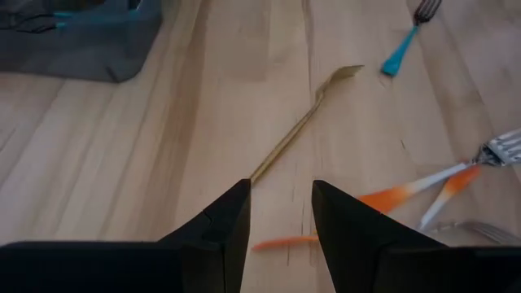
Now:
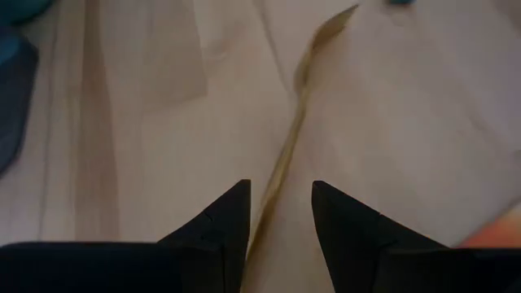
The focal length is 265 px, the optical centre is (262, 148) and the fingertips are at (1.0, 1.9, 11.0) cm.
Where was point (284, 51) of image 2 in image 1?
[315, 75]
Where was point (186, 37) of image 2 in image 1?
[260, 46]
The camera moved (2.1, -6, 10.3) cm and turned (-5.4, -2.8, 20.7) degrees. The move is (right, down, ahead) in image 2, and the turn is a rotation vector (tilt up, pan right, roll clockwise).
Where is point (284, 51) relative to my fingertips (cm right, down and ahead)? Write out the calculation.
Same point in image 1: (315, 75)
Lens distortion: small
With the camera's turn undone = (315, 75) rotated by (5.4, 2.8, -20.7) degrees = (295, 30)
Shift in y = 30 - 51 = -21 px
Pixels from centre = 30 - 148 = -118 px
Depth = (focal length * move down - pixels from centre * move ahead) / shift = (265 * (-6) - (-118) * 10.3) / (-21) = (-1590 - (-1215.4)) / (-21) = -374.6 / (-21) = 17.8 cm
Right of the camera = (x - centre x) * depth / focal length = (284 - 262) * 17.8 / 265 = 1.5 cm
Down from the camera = (y - centre y) * depth / focal length = (51 - 148) * 17.8 / 265 = -6.5 cm
Offset = (right, down, depth) - fingertips = (1.5, -6.5, 17.8) - (1.0, 1.9, 11.0) = (0.5, -8.4, 6.8) cm
Between the fingers? no
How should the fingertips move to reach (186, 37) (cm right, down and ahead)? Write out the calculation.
Same point in image 1: (260, 46)
Lens distortion: small
With the camera's turn undone = (260, 46) rotated by (5.4, 2.8, -20.7) degrees = (231, 22)
Shift in x = 231 - 186 = 45 px
Pixels from centre = 231 - 262 = -31 px
Depth = (focal length * move right - pixels from centre * move ahead) / shift = (265 * 2.1 - (-31) * 10.3) / 45 = (556.5 - (-319.3)) / 45 = 875.8 / 45 = 19.5 cm
Right of the camera = (x - centre x) * depth / focal length = (186 - 262) * 19.5 / 265 = -5.6 cm
Down from the camera = (y - centre y) * depth / focal length = (37 - 148) * 19.5 / 265 = -8.2 cm
Offset = (right, down, depth) - fingertips = (-5.6, -8.2, 19.5) - (1.0, 1.9, 11.0) = (-6.6, -10.1, 8.5) cm
Between the fingers? no
